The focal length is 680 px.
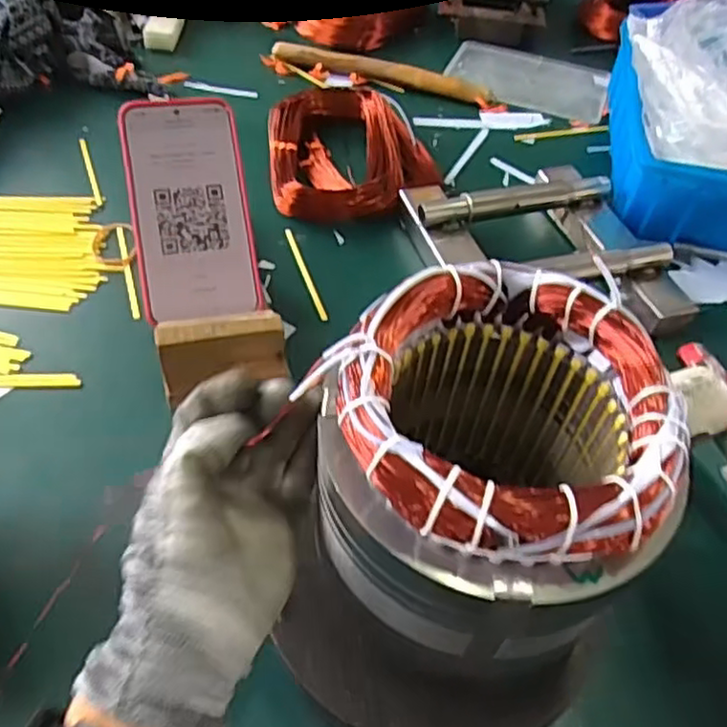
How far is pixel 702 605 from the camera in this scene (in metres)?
0.408

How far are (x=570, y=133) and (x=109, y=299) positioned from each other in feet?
1.620

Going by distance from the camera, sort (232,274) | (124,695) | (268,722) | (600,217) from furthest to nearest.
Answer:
1. (600,217)
2. (232,274)
3. (268,722)
4. (124,695)

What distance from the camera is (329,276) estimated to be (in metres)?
0.557

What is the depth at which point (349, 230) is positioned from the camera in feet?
1.987

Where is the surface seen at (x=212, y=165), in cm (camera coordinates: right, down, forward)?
(-10.9, -14.4, 49.3)

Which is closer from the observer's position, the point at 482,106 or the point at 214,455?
the point at 214,455

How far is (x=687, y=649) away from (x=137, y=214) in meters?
0.448

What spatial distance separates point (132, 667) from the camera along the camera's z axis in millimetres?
252

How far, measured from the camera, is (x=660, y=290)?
538 millimetres

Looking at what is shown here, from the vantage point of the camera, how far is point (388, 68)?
0.750 meters

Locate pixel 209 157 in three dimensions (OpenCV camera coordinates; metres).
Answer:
(-0.112, -0.149, 0.493)

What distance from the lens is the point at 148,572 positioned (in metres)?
0.265

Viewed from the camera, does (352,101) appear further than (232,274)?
Yes

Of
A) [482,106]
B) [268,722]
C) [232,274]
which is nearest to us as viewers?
[268,722]

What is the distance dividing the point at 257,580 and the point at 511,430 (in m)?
0.167

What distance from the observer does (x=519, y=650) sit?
0.287 m

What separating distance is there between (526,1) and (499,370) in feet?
2.231

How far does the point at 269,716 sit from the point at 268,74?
2.141 ft

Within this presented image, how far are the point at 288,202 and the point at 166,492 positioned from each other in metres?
0.381

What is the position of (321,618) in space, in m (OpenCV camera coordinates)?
(-0.022, 0.136, 0.364)

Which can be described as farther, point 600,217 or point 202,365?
point 600,217

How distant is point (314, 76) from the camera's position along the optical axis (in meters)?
0.757
